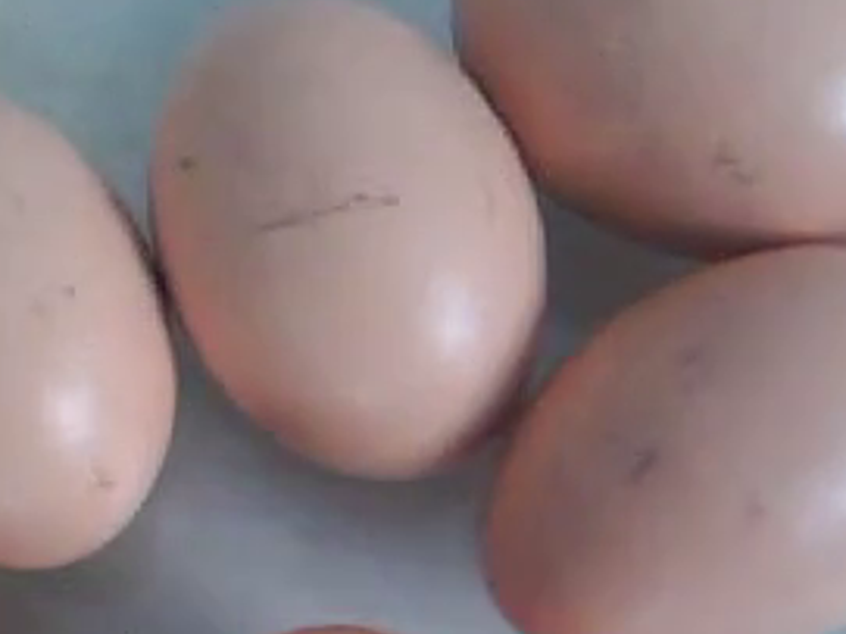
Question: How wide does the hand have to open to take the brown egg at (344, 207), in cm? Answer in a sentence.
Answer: In reality, the brown egg at (344, 207) is 4.4cm wide.

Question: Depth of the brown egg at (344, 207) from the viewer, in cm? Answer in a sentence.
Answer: In camera coordinates, the brown egg at (344, 207) has a depth of 16.5cm.

